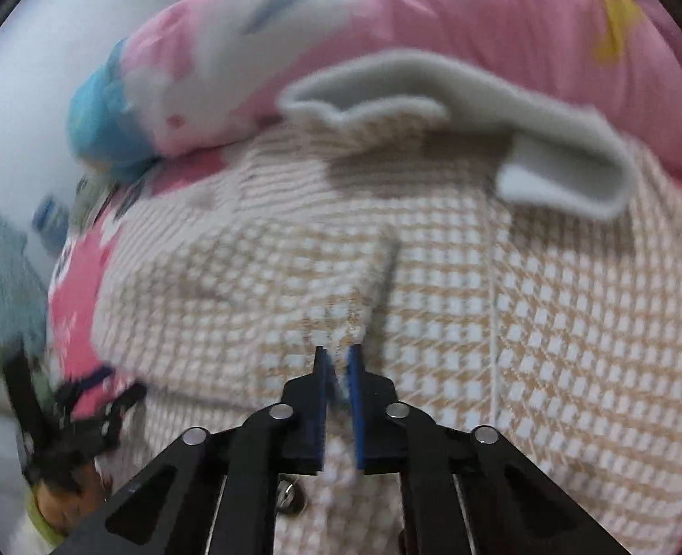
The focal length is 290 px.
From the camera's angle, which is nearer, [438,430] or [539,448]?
[438,430]

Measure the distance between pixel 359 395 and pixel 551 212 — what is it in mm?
177

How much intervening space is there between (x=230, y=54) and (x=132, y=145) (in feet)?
0.79

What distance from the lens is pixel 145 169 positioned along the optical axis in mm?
383

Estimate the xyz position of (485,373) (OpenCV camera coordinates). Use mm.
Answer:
(77, 51, 133)

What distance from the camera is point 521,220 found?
0.533ft

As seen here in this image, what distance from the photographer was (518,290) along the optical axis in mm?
150

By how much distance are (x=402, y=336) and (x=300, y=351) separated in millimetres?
59

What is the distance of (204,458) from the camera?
0.06 metres

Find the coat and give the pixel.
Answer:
[540, 333]

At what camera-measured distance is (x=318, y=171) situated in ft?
0.81

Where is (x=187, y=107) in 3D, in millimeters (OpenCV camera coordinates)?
(-148, -166, 213)

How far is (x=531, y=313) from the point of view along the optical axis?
14.2cm

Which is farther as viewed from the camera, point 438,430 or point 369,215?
point 369,215

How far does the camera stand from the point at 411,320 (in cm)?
16.0

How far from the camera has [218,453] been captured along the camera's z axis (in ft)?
0.21
